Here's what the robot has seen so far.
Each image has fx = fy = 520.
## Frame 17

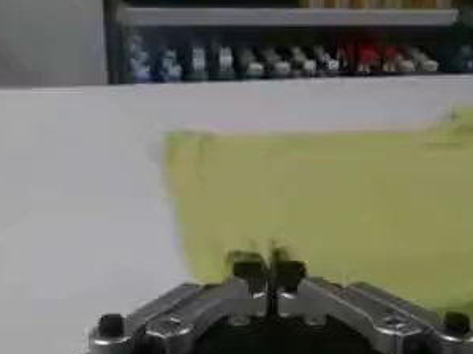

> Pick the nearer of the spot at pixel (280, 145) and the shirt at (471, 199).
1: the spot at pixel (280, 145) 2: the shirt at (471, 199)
2
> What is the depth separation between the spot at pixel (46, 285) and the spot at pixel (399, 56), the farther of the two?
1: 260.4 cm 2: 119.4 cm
2
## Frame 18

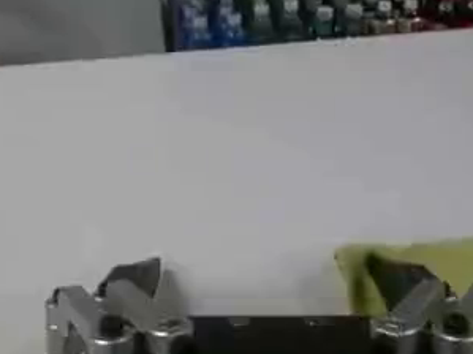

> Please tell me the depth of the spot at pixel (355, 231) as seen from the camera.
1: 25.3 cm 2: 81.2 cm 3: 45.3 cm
1
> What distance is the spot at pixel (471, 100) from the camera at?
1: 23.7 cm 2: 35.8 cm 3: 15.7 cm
2
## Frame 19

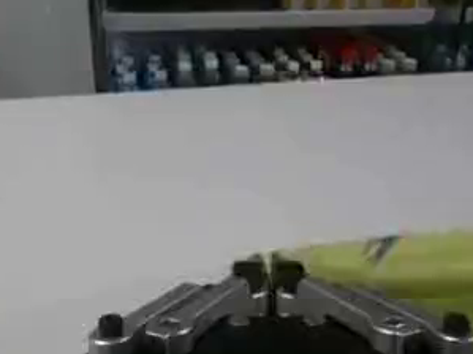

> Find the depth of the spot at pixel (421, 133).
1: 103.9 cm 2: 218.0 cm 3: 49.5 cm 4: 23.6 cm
3
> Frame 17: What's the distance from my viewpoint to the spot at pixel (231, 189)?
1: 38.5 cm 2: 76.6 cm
1
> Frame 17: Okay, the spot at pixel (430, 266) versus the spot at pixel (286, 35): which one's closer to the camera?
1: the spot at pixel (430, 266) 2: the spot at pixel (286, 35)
1
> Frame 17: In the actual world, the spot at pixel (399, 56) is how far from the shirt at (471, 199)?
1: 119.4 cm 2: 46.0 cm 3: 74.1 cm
1
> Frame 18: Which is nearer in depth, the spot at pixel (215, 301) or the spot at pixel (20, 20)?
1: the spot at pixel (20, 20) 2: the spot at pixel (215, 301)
2
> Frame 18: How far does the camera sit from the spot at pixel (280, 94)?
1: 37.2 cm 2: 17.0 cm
1
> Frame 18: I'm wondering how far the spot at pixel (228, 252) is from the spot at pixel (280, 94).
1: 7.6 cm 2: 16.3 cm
2
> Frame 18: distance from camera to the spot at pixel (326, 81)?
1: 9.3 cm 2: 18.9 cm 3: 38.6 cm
3
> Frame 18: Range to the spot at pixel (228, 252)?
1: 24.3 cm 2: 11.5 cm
1
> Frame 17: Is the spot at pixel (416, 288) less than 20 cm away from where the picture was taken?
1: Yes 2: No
2
